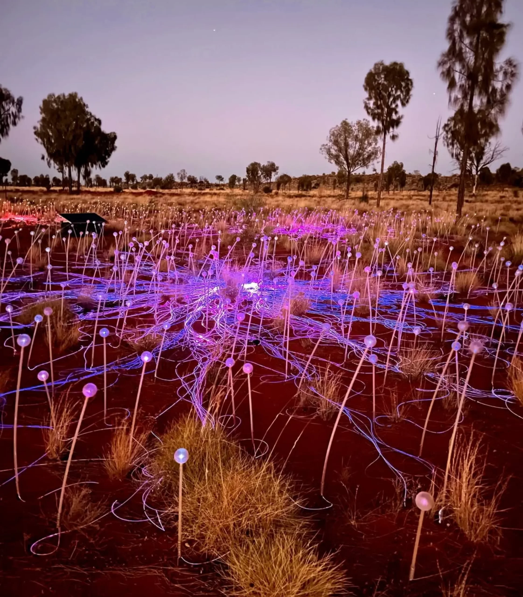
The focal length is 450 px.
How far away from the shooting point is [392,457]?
265 cm

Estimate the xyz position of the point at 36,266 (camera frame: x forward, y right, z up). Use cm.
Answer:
(736, -369, 53)

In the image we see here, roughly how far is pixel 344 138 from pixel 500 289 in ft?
80.1

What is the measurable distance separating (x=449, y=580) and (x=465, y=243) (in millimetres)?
10614

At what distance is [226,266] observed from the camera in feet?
24.6

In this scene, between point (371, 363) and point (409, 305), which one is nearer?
point (371, 363)

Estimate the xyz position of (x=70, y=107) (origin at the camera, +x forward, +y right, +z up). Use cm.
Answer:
(3472, -1482, 1479)

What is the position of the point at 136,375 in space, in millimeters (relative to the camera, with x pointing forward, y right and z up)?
(3691, -1030, -637)

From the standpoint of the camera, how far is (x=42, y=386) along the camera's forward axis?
3.33 metres

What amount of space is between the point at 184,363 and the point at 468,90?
49.6 feet

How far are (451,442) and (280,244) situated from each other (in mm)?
8903

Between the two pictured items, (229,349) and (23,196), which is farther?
(23,196)

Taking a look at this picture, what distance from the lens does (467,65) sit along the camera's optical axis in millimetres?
14766

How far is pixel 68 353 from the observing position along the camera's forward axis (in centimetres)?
402

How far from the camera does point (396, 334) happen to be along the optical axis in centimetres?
496

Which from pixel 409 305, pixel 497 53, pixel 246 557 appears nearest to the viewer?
pixel 246 557

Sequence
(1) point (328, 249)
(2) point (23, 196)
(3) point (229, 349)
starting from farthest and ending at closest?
(2) point (23, 196), (1) point (328, 249), (3) point (229, 349)

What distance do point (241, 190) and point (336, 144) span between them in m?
27.7

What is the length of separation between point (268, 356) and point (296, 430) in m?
1.34

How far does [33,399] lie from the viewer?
10.3 ft

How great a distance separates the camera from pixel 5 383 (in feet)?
10.6

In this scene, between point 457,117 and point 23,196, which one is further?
point 23,196

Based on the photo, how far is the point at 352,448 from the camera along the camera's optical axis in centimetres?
275
